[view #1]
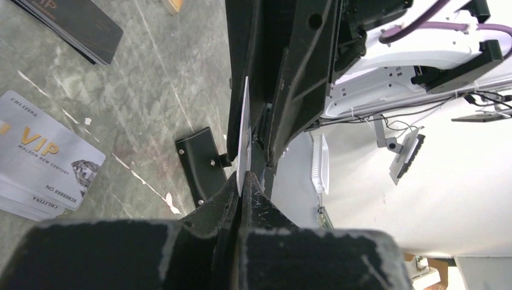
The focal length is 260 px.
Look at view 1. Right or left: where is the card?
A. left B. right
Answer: A.
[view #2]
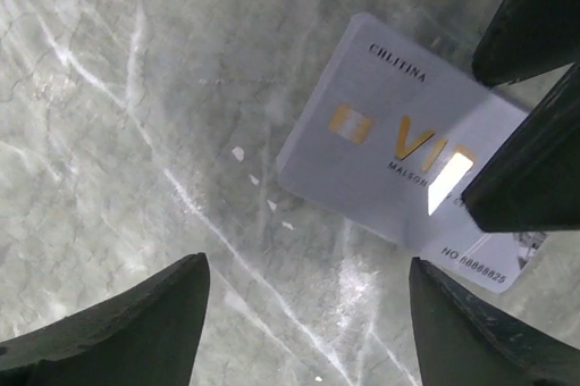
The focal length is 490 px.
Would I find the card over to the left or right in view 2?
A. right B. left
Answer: A.
